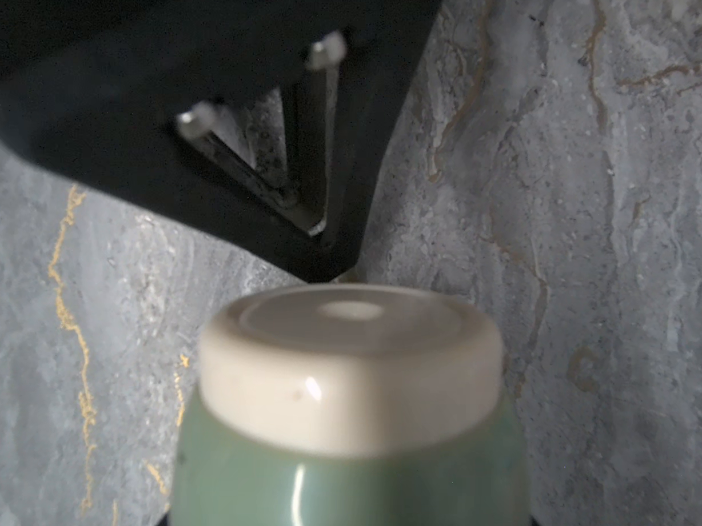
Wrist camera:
Operator: The surface at (x=12, y=266): less than 29 cm from camera? Answer yes or no.
Robot: yes
Operator: Range to the surface at (x=596, y=490), in cm?
Robot: Around 13.6 cm.
Operator: Depth of the surface at (x=547, y=350) from the viewer, in cm?
Robot: Close to 13.5 cm.
Operator: How far back from the lens is the surface at (x=68, y=409), in cm?
Robot: That's 12.2 cm.
Operator: What distance separates the surface at (x=445, y=214) from the camera, in cm?
Robot: I'd say 13.2 cm.
Operator: Give me the range from the camera to the surface at (x=461, y=15). [cm]
Robot: 13.2 cm or so.
Operator: Work out how far the surface at (x=596, y=490) is from the surface at (x=68, y=409). [cm]
Robot: ~18.0 cm
